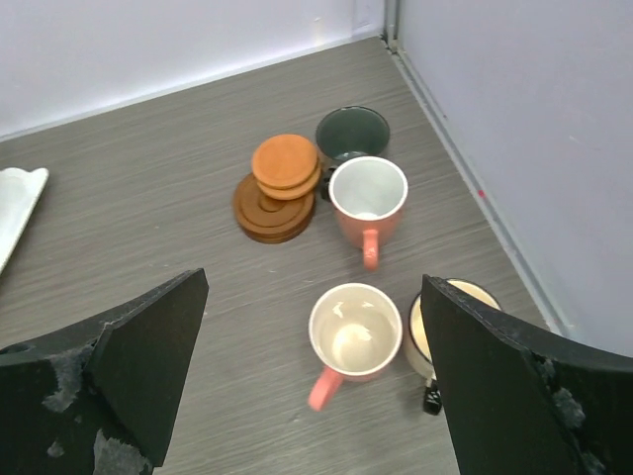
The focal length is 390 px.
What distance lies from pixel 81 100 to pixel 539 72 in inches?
27.32

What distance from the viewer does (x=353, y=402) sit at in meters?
0.409

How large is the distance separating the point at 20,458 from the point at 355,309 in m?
0.345

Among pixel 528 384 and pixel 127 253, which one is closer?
pixel 528 384

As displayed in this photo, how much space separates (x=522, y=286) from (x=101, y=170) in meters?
0.616

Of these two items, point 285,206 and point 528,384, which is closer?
point 528,384

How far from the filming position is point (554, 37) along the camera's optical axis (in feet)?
1.202

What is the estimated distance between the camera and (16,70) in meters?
0.595

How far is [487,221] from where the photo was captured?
493 millimetres

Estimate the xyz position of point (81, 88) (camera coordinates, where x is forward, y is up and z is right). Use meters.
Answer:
(0.647, 0.251, -0.399)

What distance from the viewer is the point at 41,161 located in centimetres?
62.0

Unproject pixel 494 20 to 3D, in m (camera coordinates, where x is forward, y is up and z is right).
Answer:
(0.441, 0.250, 0.203)

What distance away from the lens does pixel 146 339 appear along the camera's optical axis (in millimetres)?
100

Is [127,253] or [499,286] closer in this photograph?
[499,286]

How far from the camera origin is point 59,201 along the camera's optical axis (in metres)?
0.577

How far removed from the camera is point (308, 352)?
438mm

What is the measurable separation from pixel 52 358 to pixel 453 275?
45.1 cm

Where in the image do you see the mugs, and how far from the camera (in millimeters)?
(368,194), 452 millimeters
